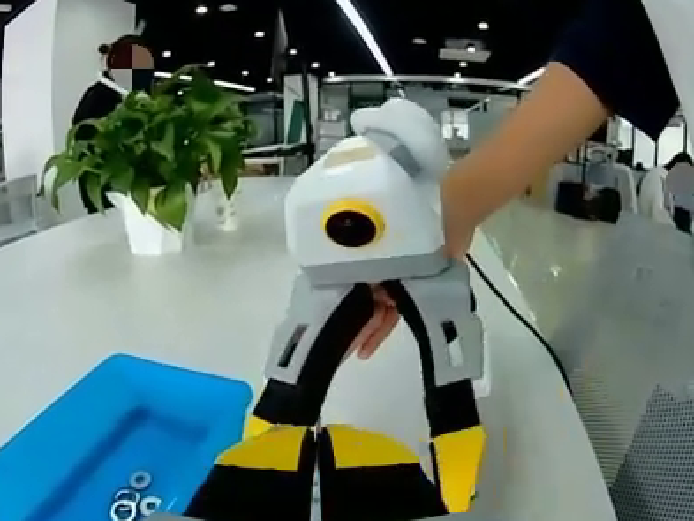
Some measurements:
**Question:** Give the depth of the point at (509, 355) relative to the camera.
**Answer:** 33.8 centimetres.

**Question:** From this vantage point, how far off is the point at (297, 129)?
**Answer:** 195.1 centimetres.

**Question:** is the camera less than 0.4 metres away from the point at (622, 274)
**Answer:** Yes.

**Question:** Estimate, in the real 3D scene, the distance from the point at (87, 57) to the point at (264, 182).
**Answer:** 244.8 centimetres.

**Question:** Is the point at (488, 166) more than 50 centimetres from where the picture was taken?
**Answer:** No.

